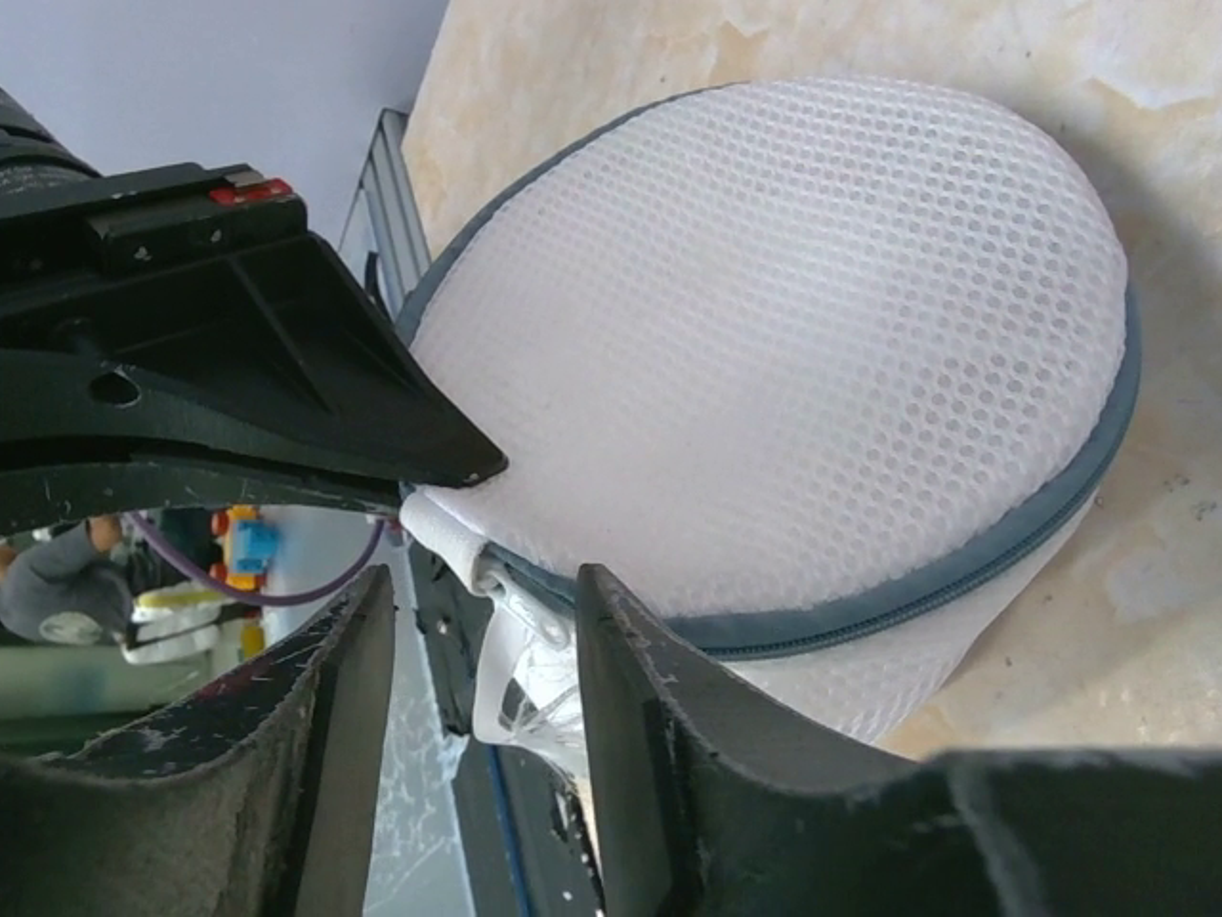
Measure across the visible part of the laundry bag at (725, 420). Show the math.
Physical size ≈ 12.8 cm
Opposite edges: (497, 444), (1137, 377)
Size in pixels = √((1137 − 497)² + (444 − 377)²) = 643 px
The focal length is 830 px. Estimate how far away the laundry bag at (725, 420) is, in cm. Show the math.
Depth = focal length × physical size ÷ size in pixels = 830 × 12.8 ÷ 643 = 16.5 cm
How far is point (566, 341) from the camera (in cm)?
19.4
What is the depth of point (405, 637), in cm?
55.6
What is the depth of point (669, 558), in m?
0.16
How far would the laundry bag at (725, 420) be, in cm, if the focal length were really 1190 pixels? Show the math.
Depth = focal length × physical size ÷ size in pixels = 1190 × 12.8 ÷ 643 = 23.7 cm
